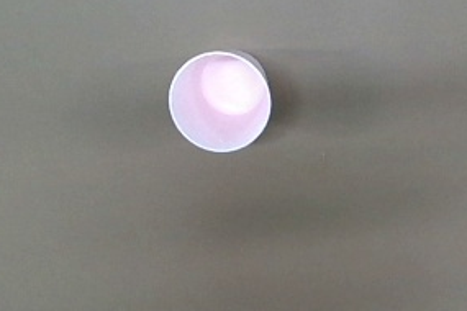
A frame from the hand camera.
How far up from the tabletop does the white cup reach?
approx. 6.4 centimeters
